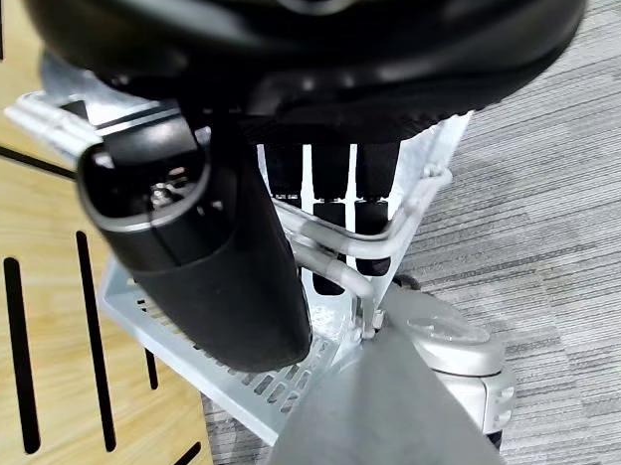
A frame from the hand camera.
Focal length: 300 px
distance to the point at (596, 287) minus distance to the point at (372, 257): 16.4 inches
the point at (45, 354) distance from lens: 12.5 inches
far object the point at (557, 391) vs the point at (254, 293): The point at (557, 391)
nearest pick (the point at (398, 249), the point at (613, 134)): The point at (398, 249)
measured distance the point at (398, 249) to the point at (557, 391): 25.4 inches
